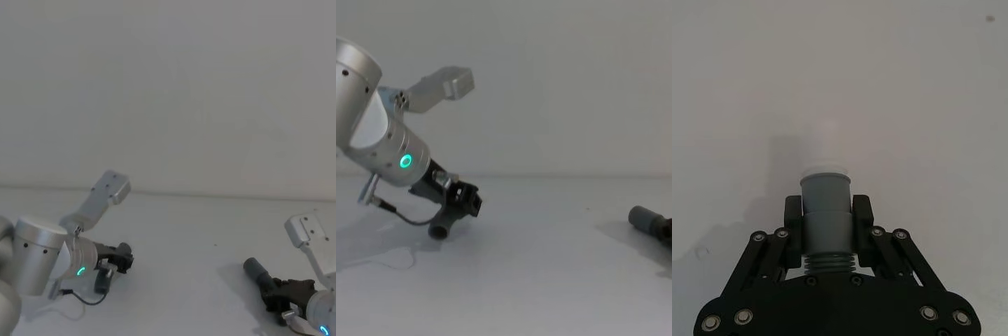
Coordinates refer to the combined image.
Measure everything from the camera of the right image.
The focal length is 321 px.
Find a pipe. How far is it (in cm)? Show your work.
Pixel: (825, 219)
Edges: (804, 221), (852, 218)
Size in pixels = sqrt((852 - 804)^2 + (221 - 218)^2) = 48 px
Physical size: about 2.3 cm
Depth = focal length * physical size / size in pixels = 321 * 2.3 / 48 = 15.4 cm
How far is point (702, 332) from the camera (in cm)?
9.3
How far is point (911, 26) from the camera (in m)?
0.228
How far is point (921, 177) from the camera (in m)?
0.193
